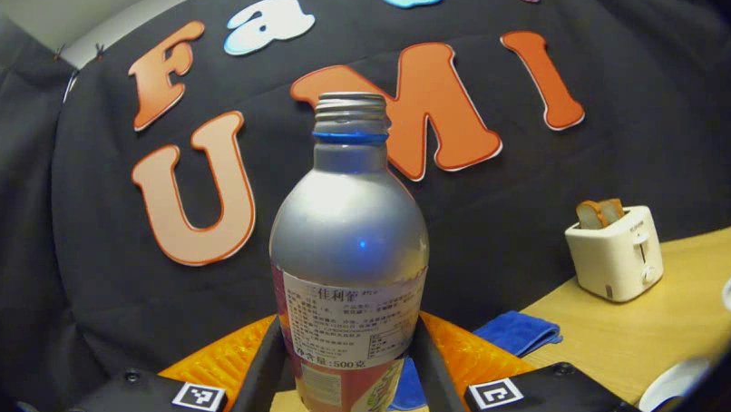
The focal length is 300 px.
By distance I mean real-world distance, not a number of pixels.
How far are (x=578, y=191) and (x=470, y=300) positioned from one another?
0.35m

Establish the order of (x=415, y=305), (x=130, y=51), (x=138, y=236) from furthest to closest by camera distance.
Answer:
(x=130, y=51) > (x=138, y=236) > (x=415, y=305)

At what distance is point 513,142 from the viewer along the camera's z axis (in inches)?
21.45

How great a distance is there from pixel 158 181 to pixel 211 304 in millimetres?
303

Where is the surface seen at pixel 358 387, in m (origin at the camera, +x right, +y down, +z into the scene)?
(-0.001, 0.094, 0.108)

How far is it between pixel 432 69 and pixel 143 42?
867mm

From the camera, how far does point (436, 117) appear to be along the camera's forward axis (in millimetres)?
543

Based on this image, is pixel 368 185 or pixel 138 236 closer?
pixel 368 185

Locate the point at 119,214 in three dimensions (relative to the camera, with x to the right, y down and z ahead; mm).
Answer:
(-532, 31, 464)

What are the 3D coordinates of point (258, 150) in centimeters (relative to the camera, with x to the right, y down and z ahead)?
(-20.3, -11.9, 51.4)

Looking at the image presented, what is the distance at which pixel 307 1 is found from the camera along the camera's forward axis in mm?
579

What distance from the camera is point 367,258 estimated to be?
0.09m

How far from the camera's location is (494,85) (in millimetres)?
551

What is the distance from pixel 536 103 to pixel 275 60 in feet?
1.94

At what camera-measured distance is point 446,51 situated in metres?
0.56

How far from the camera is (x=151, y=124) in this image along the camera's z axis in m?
0.51

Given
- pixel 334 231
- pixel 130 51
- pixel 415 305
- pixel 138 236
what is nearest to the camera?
pixel 334 231

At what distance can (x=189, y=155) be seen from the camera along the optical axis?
1.647ft

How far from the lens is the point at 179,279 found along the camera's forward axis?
1.533 ft

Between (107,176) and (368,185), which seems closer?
(368,185)

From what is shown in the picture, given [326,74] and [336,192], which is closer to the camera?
[336,192]

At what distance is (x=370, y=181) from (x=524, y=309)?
0.65 metres

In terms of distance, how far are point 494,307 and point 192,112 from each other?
0.80m
